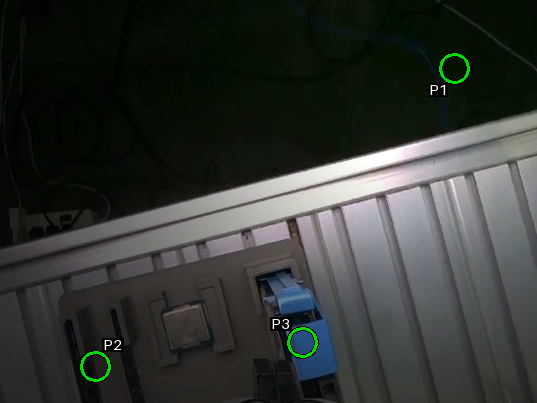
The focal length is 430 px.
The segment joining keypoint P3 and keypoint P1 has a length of 1.3 metres.
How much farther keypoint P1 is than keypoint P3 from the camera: 1.0 metres.
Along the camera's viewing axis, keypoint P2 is 0.3 metres out.
